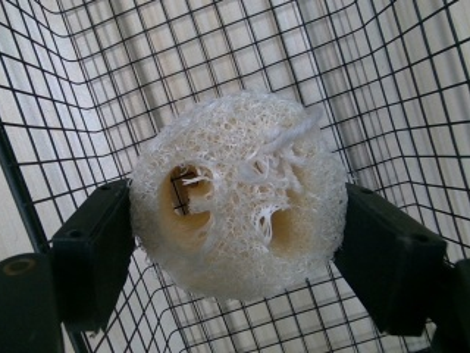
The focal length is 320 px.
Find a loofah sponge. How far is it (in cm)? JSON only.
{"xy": [240, 191], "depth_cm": 7.3}
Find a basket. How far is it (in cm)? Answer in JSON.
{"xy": [88, 69], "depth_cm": 17.1}
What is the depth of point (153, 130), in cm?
17.1
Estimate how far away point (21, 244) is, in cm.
18.4
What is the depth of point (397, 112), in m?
0.16
